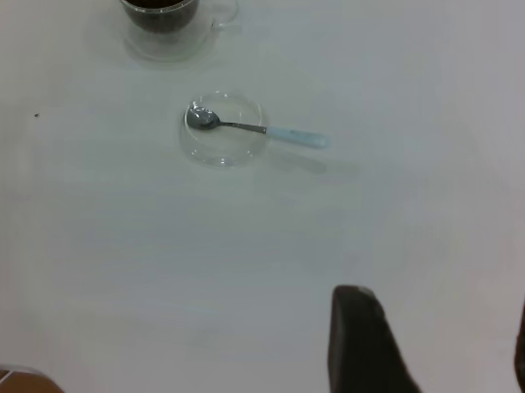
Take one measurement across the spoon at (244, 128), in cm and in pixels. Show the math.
True span ≈ 13.5 cm
Endpoints: (187, 115), (324, 147)
Span in the image = √((324 − 187)² + (147 − 115)²) = 141 px
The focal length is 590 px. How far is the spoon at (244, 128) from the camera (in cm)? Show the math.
Distance = focal length × true span / span in the image = 590 × 13.5 / 141 = 56.5 cm
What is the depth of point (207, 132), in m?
0.566
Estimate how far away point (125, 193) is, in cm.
53.5
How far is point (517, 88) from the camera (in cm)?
58.0
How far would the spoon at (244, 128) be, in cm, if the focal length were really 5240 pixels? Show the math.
Distance = focal length × true span / span in the image = 5240 × 13.5 / 141 = 501.7 cm
